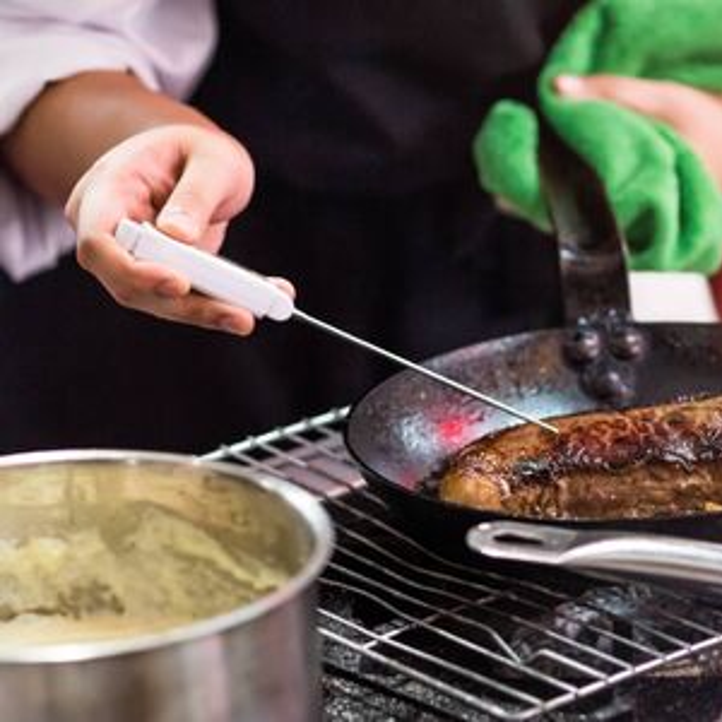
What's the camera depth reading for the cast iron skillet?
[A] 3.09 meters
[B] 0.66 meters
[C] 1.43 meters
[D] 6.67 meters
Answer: [C] 1.43 meters
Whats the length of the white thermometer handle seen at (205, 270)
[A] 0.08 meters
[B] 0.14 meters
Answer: [A] 0.08 meters
